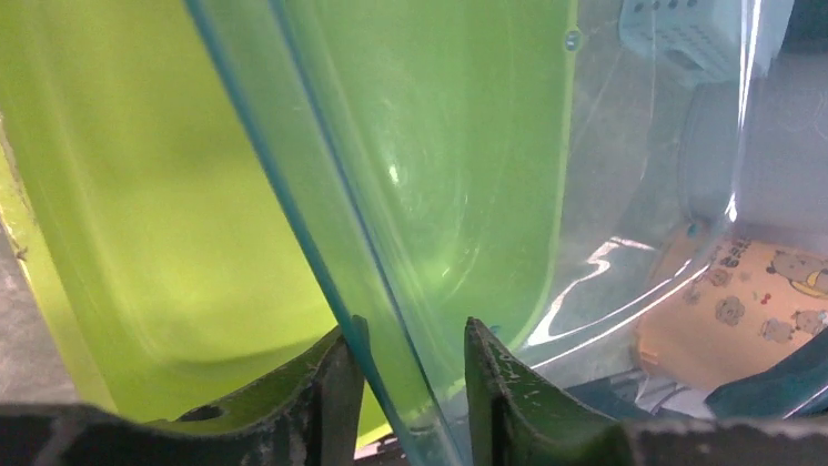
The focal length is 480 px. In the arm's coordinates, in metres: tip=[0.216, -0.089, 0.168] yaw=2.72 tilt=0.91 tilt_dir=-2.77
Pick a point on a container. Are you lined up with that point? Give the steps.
Container: at (503, 154)
Where the gripper would land if lowered vertically: (229, 236)
Offset right in the picture ≈ 0.202 m
Offset up in the picture ≈ 0.039 m
Picture right, in the arm's axes = (cos(yaw), sin(yaw)) = (cos(2.72), sin(2.72)) = (-0.912, 0.409)
Picture up, in the arm's axes = (-sin(yaw), cos(yaw)) = (-0.409, -0.912)
Move = offset right * picture right + offset up * picture up = 0.202 * (-0.912, 0.409) + 0.039 * (-0.409, -0.912) = (-0.200, 0.047) m
Target = tip + move = (0.216, -0.089) + (-0.200, 0.047) = (0.016, -0.042) m
Length of the move = sqrt((-0.200)^2 + 0.047^2) = 0.205 m
Lined up (within 0.02 m)? 0.205 >= 0.02, so no
